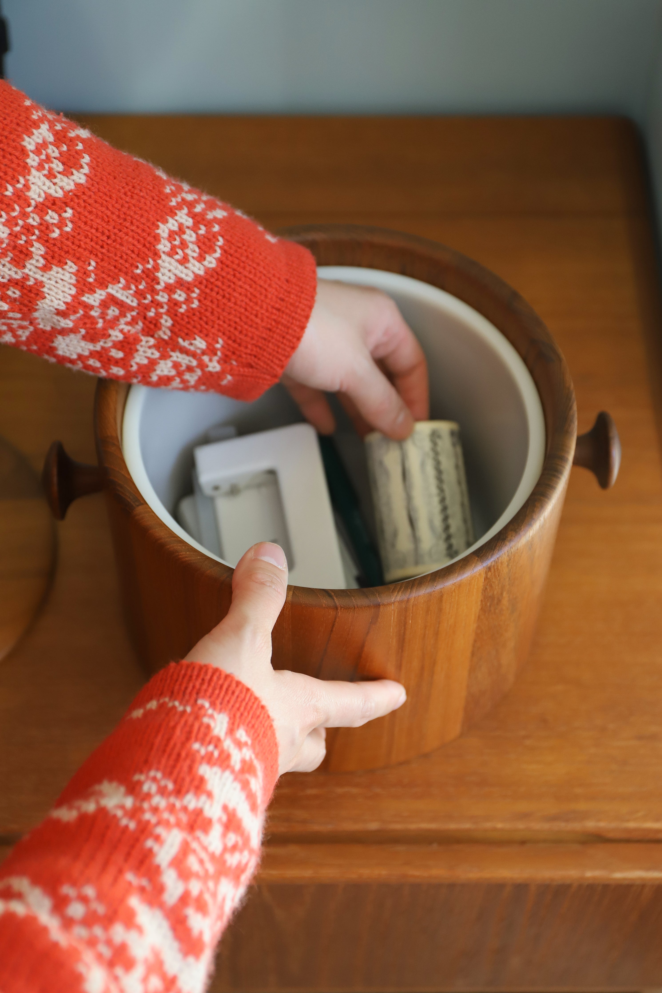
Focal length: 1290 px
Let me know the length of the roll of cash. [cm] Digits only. 7.7
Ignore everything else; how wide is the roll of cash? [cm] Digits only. 4.7
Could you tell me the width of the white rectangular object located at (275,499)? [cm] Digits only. 6.4
